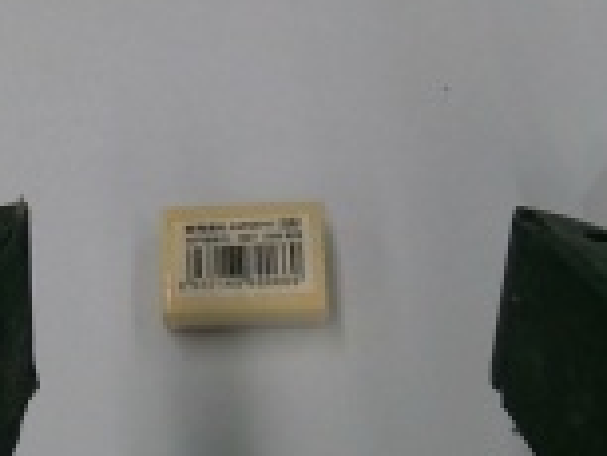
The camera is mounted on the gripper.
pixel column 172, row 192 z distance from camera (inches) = 7
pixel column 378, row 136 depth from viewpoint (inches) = 8
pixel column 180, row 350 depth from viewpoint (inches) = 7
